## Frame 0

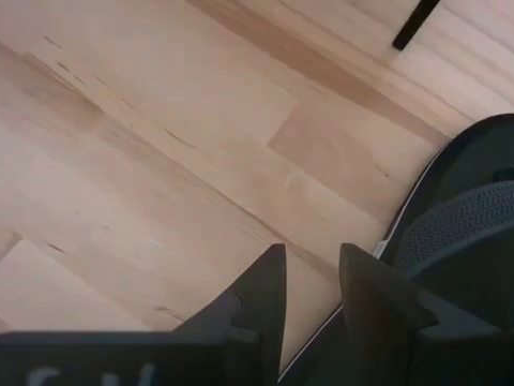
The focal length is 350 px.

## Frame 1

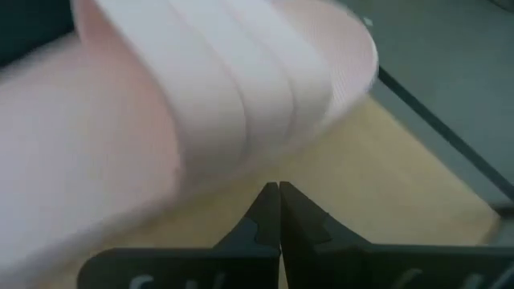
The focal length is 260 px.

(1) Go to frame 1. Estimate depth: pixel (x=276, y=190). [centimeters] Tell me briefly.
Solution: The camera is 9.7 centimetres from pixel (x=276, y=190).
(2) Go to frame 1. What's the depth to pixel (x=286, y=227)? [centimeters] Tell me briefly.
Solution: Depth: 8.5 centimetres.
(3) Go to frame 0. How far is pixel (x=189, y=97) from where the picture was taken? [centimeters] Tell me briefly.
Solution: Pixel (x=189, y=97) sits about 25.4 centimetres away.
